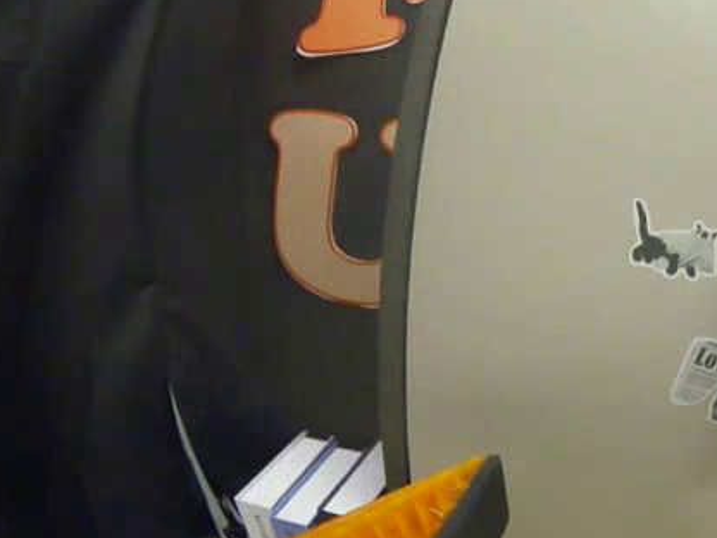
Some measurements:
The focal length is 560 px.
the cabinet at pixel <650, 97> depth from viewpoint: 25.0 cm
the point at <702, 369>-to-point at <380, 197> depth gap: 59.2 cm
3D dist the point at <702, 369> to the cabinet at pixel <650, 97>: 17.8 cm
excess range of the point at <469, 261> relative to the point at <459, 481>: 16.1 cm
the point at <380, 197>–the point at <461, 294> distance: 56.0 cm
